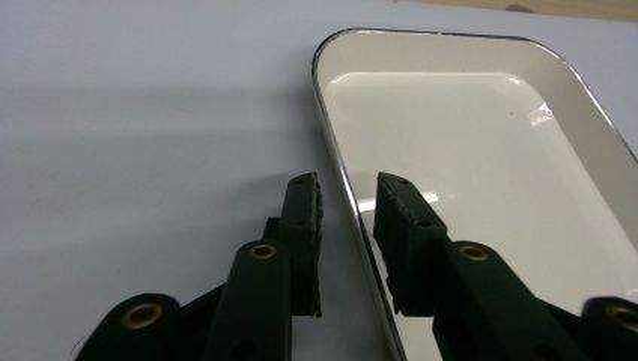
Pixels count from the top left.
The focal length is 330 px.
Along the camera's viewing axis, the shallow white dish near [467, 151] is 15 cm out.
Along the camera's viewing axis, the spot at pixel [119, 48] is 12 cm out.
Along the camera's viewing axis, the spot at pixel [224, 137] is 12 cm out.
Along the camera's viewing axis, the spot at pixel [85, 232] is 10 cm out.
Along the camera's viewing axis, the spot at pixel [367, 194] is 13 cm out.
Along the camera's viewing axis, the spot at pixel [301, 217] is 8 cm out.
